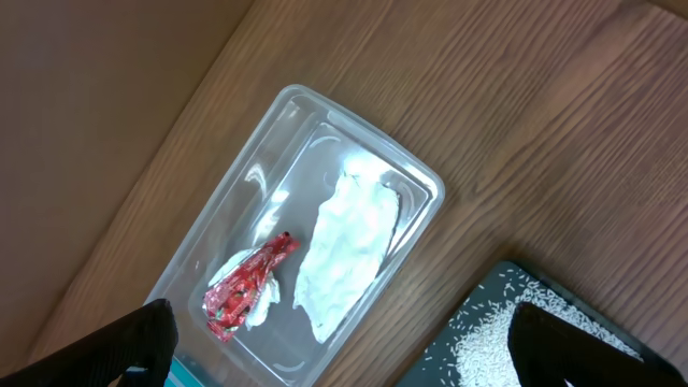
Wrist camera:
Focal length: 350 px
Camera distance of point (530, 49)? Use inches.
15 in.
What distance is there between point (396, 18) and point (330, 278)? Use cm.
Straight line: 32 cm.
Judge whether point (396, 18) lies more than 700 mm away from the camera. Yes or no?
No
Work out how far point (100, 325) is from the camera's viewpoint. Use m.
Depth: 0.51 m.
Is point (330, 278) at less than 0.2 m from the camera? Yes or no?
No
